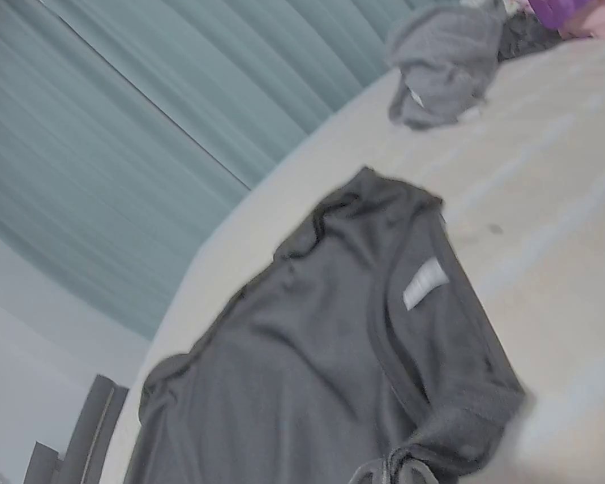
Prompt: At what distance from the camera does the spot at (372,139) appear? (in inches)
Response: The depth is 18.8 inches.

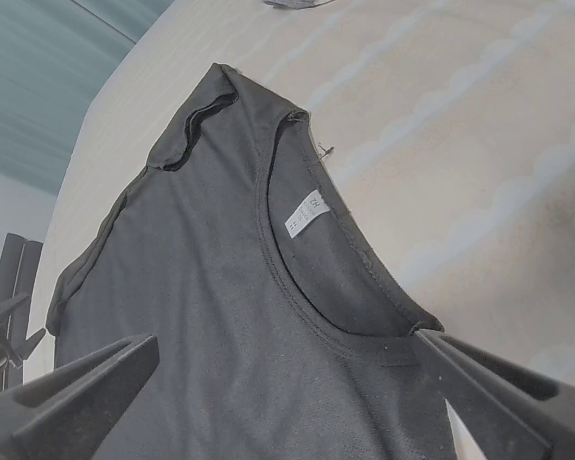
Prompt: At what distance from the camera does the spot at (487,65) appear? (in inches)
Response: The depth is 5.4 inches.

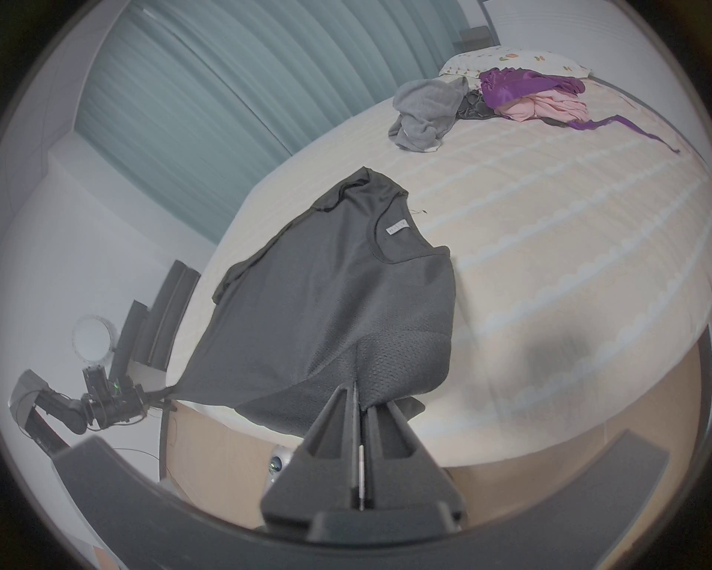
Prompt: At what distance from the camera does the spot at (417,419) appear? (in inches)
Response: The depth is 5.9 inches.

